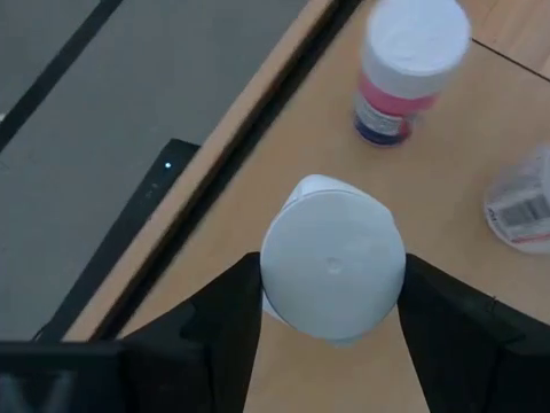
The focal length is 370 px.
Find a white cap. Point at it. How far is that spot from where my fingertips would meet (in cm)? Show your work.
Where the fingertips would meet: at (335, 274), depth ~ 11.0 cm
White cap: at (418, 29), depth ~ 13.4 cm
Forward = object depth - fingertip depth = 13.4 - 11.0 = 2.4 cm
Right of the fingertips ~ 3.3 cm
Down from the fingertips ~ -8.5 cm
Straight-line distance = sqrt(forward**2 + right**2 + down**2) = sqrt(2.4**2 + 3.3**2 + (-8.5)**2) = 9.4 cm
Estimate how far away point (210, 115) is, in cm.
119.8
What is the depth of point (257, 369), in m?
0.19
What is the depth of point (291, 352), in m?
0.19
